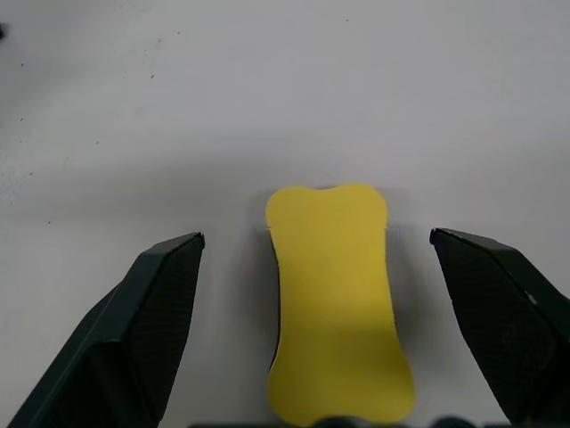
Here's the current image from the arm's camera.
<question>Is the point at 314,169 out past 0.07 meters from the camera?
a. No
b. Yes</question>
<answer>b</answer>
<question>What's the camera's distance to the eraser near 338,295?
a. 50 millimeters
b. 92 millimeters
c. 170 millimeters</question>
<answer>b</answer>
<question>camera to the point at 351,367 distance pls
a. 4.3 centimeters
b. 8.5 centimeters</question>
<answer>b</answer>
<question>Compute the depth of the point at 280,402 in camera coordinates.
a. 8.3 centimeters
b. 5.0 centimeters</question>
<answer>a</answer>
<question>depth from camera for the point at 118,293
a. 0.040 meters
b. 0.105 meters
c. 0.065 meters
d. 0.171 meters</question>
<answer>c</answer>
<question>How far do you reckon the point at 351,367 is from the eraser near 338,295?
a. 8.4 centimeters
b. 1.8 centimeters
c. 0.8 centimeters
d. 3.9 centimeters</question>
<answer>b</answer>
